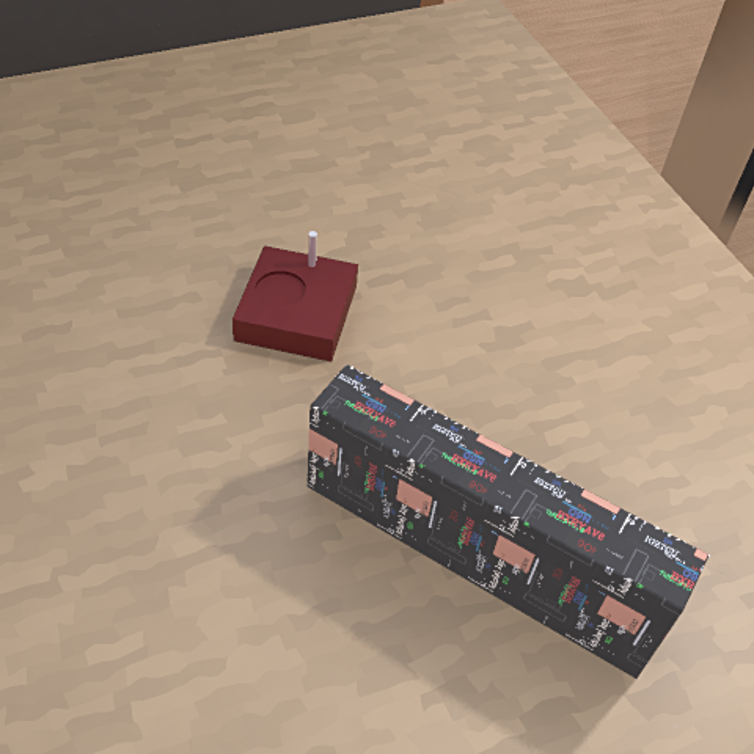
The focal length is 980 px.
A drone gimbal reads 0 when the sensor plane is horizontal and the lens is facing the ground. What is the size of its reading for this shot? about 40°
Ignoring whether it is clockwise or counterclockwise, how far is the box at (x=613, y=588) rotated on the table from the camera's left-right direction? about 32°
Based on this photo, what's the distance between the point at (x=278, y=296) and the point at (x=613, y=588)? about 29.1 cm
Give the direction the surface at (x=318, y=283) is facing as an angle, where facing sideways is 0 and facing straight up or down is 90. about 90°
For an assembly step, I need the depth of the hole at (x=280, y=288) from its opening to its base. about 0.3 cm
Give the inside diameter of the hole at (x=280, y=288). about 3.3 cm
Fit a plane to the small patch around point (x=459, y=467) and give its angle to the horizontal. about 0°
